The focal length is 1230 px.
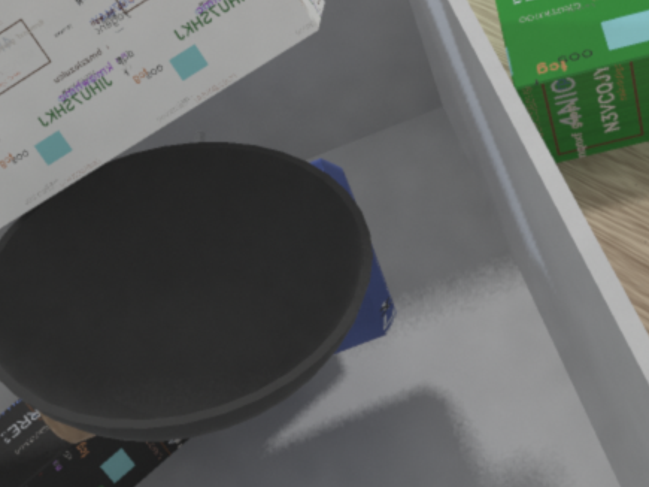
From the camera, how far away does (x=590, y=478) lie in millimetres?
451

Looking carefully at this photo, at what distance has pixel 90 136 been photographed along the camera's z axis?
38.9 cm

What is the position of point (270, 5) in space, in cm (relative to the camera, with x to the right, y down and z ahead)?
(-1.6, -7.3, 37.4)

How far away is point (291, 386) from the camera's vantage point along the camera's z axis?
0.34 m

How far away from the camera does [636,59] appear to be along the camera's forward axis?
0.52 m

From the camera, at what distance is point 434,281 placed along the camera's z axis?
1.749 ft

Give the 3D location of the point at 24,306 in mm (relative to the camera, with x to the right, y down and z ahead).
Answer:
(-95, 20, 393)

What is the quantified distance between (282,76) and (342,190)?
0.611 ft

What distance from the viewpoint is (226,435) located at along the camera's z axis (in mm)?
514

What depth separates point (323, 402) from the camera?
510 millimetres

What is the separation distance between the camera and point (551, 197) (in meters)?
0.32
